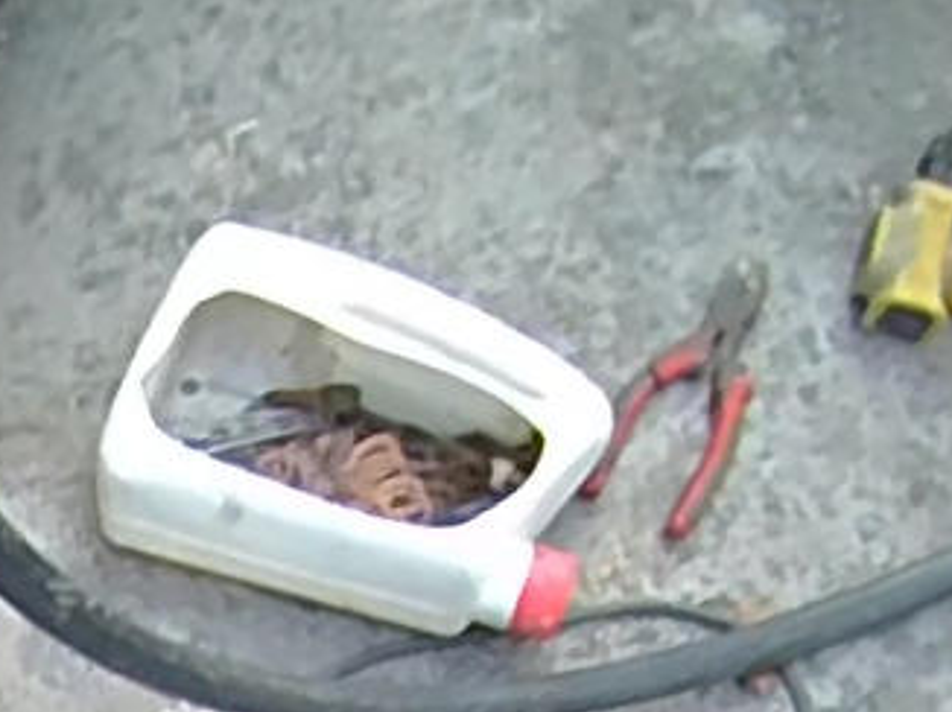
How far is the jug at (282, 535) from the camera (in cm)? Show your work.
Edge pixels: (100, 432), (579, 571)
Physical span ≈ 24.5 cm
Span in the image = √((579 − 100)² + (571 − 432)²) = 499 px
Focal length ≈ 1740 px
Distance from the camera = focal length × physical span / span in the image = 1740 × 24.5 / 499 = 85.4 cm
